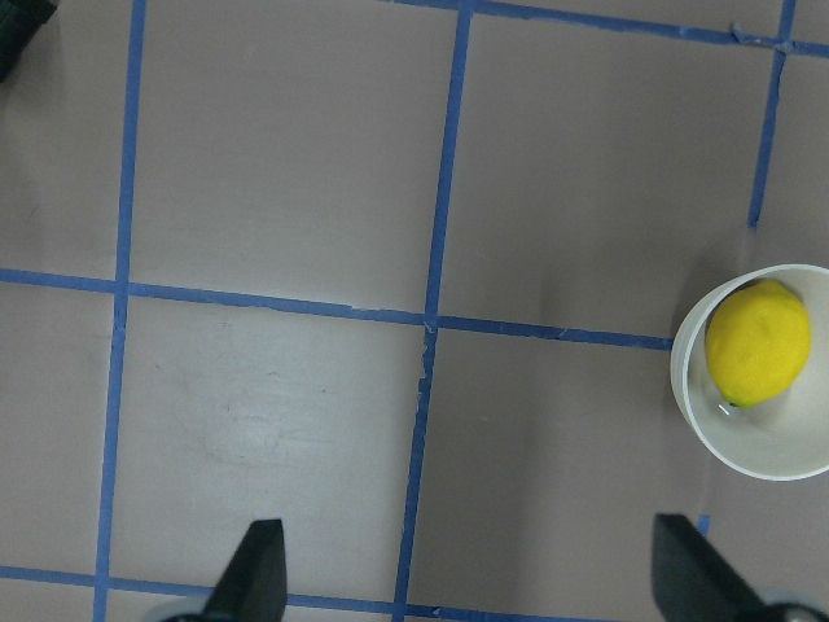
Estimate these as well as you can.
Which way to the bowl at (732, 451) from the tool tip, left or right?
right
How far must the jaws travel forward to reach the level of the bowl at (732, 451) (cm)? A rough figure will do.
about 27 cm
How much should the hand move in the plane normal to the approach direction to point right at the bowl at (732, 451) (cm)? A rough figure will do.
21 cm to the right, 7 cm down
